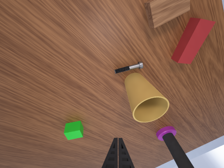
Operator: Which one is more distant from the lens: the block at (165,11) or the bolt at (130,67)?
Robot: the bolt
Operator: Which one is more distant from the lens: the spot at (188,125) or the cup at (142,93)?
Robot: the spot at (188,125)
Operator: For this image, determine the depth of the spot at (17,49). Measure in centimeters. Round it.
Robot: 22 cm
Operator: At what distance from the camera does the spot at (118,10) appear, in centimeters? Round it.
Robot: 21 cm
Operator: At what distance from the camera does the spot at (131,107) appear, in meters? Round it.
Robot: 0.23 m
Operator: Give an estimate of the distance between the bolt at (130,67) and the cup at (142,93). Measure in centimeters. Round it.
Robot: 8 cm
